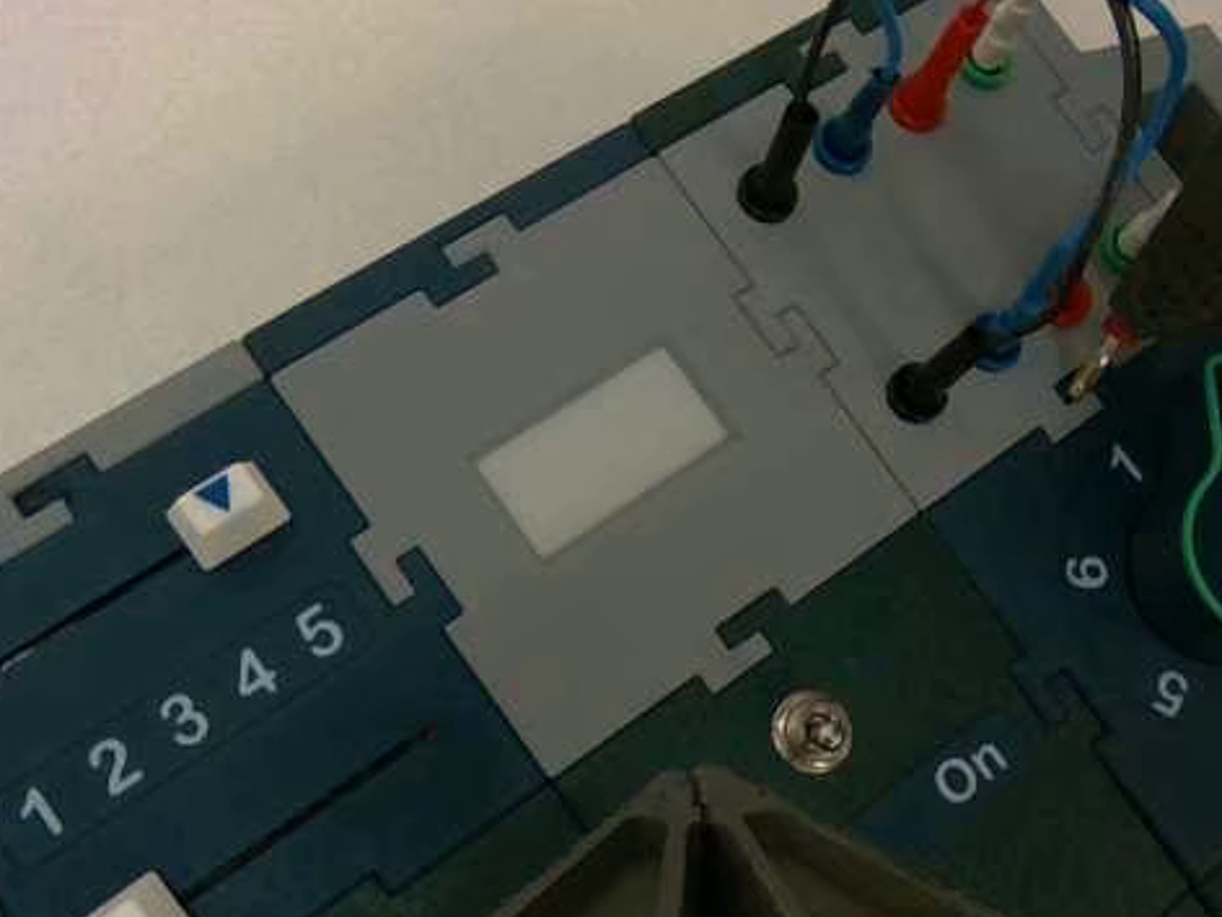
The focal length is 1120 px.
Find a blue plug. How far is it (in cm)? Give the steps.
Location: (847, 135)
Edge pixels: (833, 172), (870, 73)
Apparent size = √((870 − 833)² + (172 − 73)²) = 106 px
True size ≈ 2.4 cm
Depth = focal length × true size ÷ apparent size = 1120 × 2.4 ÷ 106 = 25.4 cm
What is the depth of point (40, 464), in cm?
21.6
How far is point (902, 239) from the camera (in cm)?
25.5
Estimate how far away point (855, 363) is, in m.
0.25
